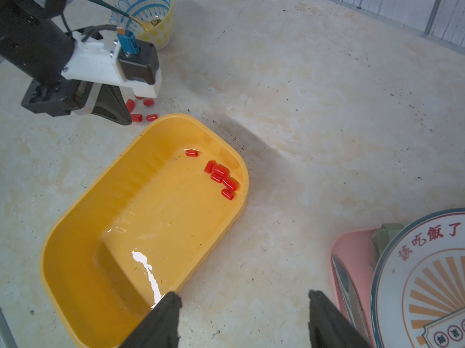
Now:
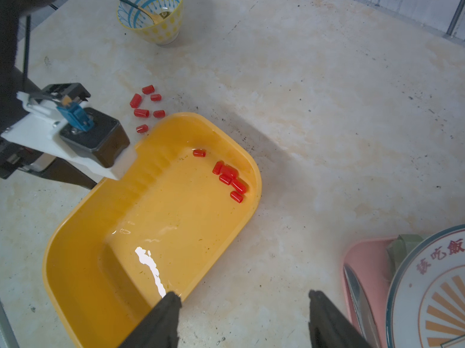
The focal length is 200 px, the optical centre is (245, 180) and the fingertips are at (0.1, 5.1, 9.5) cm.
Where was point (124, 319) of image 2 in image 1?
[120, 314]
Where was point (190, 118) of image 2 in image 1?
[182, 119]
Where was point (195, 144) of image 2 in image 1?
[187, 144]
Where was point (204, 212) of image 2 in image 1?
[196, 210]
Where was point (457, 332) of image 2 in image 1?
[438, 314]
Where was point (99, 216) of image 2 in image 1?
[96, 213]
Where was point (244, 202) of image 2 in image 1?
[234, 199]
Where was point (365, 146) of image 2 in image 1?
[350, 141]
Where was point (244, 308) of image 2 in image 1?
[238, 302]
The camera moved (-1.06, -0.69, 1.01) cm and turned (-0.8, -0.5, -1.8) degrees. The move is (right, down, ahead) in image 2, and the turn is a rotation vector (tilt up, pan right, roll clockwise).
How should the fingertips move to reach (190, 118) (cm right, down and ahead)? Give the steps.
Same point in image 1: (182, 119)
Lens distortion: small
Without the rotation = (182, 119) rotated by (0.8, 0.5, 1.8) degrees = (186, 114)
Disparity in x = 186 - 190 = -4 px, too small to triangulate
Estimated depth ~ 25.5 cm
Right of the camera ~ -7.0 cm
Down from the camera ~ -7.4 cm
Offset = (right, down, depth) - fingertips = (-7.0, -7.4, 25.5) - (0.1, 5.1, 9.5) = (-7.1, -12.5, 16.0) cm
Is that point where the fingertips would close? no
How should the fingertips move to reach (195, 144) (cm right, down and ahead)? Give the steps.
Same point in image 1: (187, 144)
Lens distortion: small
Without the rotation = (187, 144) rotated by (0.8, 0.5, 1.8) degrees = (190, 139)
Disparity in x = 190 - 195 = -5 px, too small to triangulate
Estimated depth ~ 29.6 cm
Right of the camera ~ -7.4 cm
Down from the camera ~ -5.1 cm
Offset = (right, down, depth) - fingertips = (-7.4, -5.1, 29.6) - (0.1, 5.1, 9.5) = (-7.5, -10.2, 20.1) cm
Is that point where the fingertips would close? no
